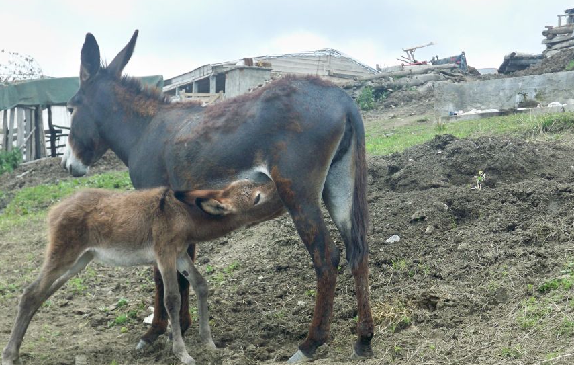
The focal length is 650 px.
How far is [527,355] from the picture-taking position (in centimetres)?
466

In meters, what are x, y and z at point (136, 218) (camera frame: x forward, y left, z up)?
(5.63, 1.29, -0.31)

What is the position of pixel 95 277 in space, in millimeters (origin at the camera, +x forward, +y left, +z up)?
(8113, 2370, -1181)

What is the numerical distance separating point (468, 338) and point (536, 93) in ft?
36.9

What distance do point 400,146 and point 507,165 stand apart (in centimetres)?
445

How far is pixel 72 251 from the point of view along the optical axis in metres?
5.65

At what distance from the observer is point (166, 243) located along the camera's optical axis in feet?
18.1

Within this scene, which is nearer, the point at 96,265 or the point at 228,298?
the point at 228,298

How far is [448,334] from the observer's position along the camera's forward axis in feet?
17.3

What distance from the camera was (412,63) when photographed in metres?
35.8

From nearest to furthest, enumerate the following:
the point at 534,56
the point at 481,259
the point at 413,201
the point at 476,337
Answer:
the point at 476,337
the point at 481,259
the point at 413,201
the point at 534,56

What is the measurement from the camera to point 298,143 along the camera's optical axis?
5.39 m

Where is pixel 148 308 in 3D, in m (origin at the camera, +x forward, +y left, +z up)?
(6.95, 1.47, -1.34)

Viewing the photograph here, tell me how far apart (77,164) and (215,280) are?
6.71 ft

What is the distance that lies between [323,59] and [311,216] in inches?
1222

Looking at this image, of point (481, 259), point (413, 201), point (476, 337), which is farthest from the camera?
point (413, 201)

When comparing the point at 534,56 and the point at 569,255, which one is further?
the point at 534,56

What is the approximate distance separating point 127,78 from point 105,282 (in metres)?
2.53

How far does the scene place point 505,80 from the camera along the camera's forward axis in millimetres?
15524

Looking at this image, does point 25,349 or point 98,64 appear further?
point 98,64

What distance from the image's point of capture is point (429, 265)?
6.59 meters

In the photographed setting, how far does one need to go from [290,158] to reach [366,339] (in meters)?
1.58

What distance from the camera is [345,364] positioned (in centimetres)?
494
